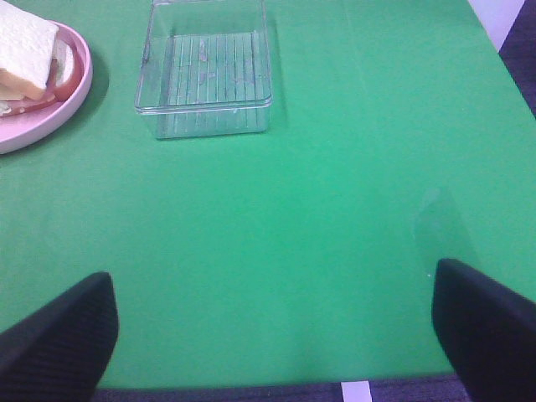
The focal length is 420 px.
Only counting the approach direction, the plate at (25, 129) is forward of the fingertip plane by 12 inches.
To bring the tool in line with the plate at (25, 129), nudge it left.
